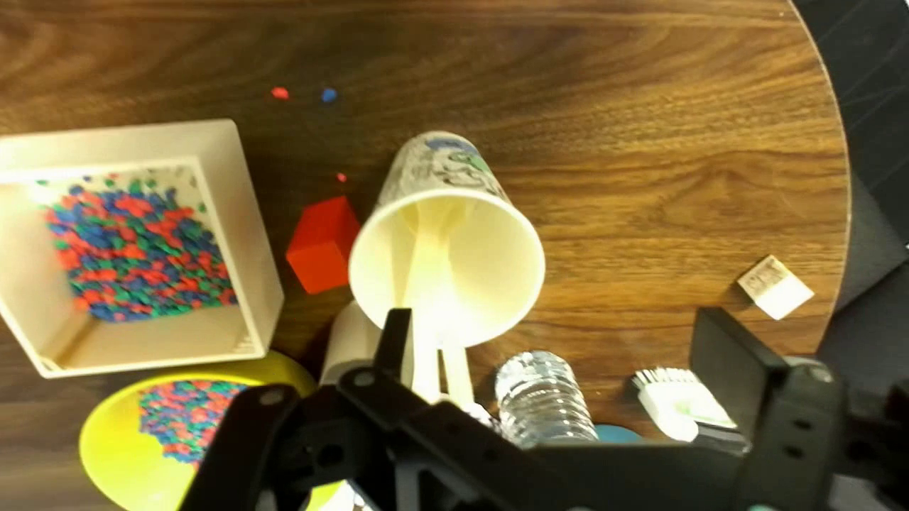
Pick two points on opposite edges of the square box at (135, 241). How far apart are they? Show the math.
Physical span: about 14.1 cm
Edge pixels: (126, 127), (146, 368)
Span in pixels = sqrt((146 - 126)^2 + (368 - 127)^2) = 242 px
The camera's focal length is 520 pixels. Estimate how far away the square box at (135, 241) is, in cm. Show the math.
Depth = focal length * physical span / span in pixels = 520 * 14.1 / 242 = 30.3 cm
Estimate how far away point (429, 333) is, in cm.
25.0
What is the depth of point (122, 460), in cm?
37.5
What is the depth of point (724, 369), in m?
0.140
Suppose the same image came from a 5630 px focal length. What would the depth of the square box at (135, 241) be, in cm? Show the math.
Depth = focal length * physical span / span in pixels = 5630 * 14.1 / 242 = 328.0 cm
